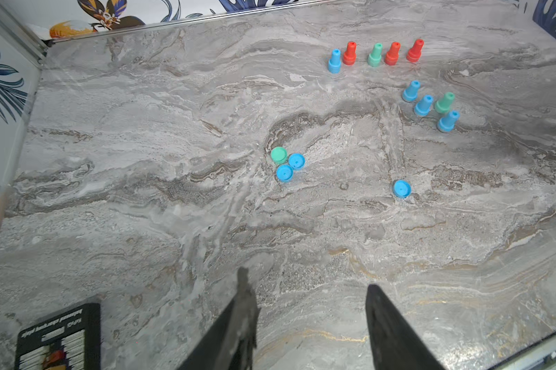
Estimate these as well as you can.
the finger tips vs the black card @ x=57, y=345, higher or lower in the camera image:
Higher.
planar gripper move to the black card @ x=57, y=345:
Left 26.6 cm, down 18.1 cm.
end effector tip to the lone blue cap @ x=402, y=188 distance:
30.4 cm.
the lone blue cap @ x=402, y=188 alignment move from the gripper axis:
Right 14.2 cm, down 10.5 cm.
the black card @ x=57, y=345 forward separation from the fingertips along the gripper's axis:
7.8 cm.
